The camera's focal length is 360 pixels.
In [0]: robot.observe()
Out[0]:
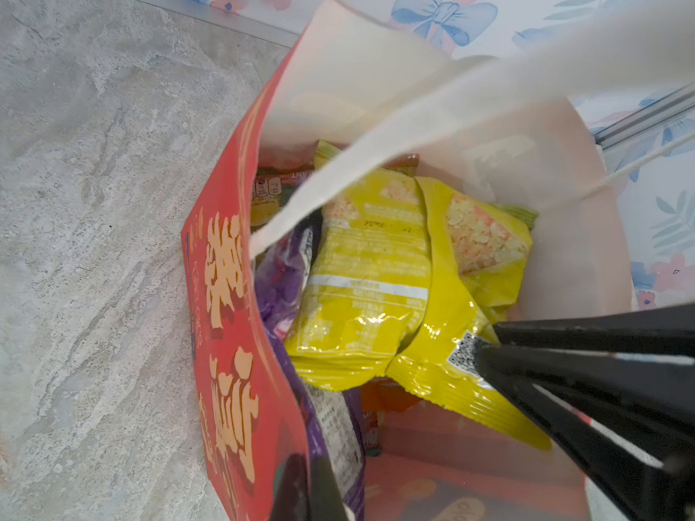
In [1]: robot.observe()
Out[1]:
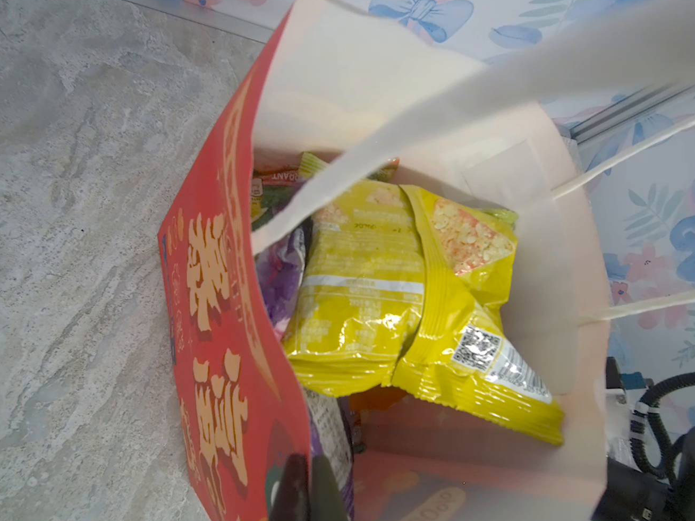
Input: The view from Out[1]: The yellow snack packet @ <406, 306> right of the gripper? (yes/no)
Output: Yes
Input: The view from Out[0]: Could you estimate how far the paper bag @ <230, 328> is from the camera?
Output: 5.4 inches
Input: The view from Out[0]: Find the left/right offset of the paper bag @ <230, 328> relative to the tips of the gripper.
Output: Left by 1.2 inches
